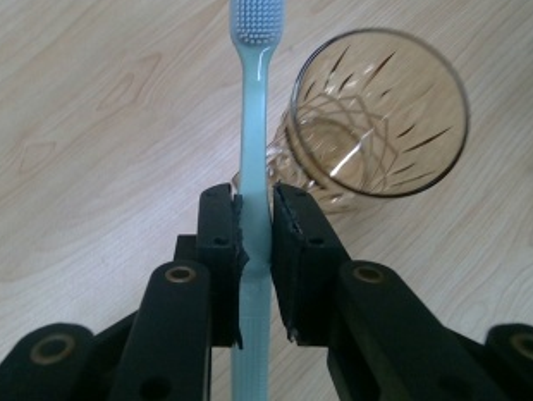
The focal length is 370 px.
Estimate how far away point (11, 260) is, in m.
0.250
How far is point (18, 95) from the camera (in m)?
0.269
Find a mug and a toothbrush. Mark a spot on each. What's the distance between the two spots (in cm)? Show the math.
Mug: pixel (373, 117), depth ≈ 23.7 cm
Toothbrush: pixel (255, 117), depth ≈ 10.5 cm
Gap in the image plane ≈ 9.4 cm
Depth gap = 23.7 - 10.5 = 13.2 cm
Straight-line distance = √(gap in the image plane² + depth gap²) = √(9.4² + 13.2²) = 16.2 cm
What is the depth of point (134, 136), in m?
0.264
